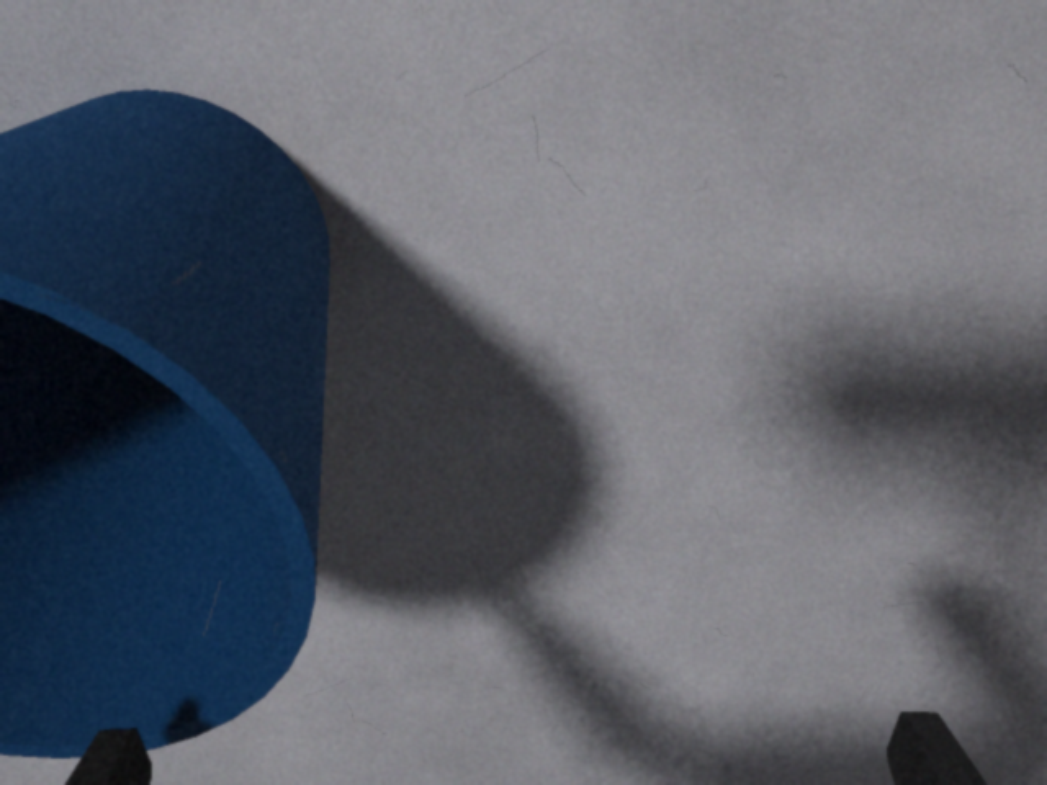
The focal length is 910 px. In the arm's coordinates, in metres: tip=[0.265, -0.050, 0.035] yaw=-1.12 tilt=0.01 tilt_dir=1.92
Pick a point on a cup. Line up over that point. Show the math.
Cup: pixel (116, 457)
Going straight down, the gripper lands at: (519, 364)
Gap right in the image ≈ -0.075 m
Gap up in the image ≈ 0.002 m
Image right, in the arm's axes = (cos(yaw), sin(yaw)) = (cos(-1.12), sin(-1.12)) = (0.436, -0.900)
Image up, in the arm's axes = (-sin(yaw), cos(yaw)) = (0.900, 0.436)
Move = gap right × image right + gap up × image up = -0.075 × (0.436, -0.900) + 0.002 × (0.900, 0.436) = (-0.031, 0.068) m
New position = tip + move = (0.265, -0.050) + (-0.031, 0.068) = (0.234, 0.018) m
Length of the move = √((-0.031)² + 0.068²) = 0.075 m
Lined up before the move (within 0.02 m)? 0.075 ≥ 0.02, so no
